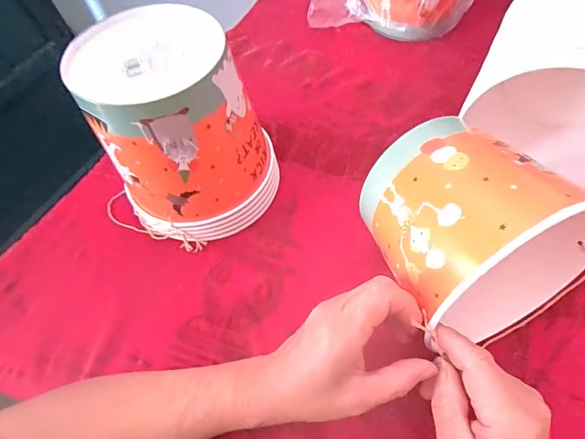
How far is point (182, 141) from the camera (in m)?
0.306
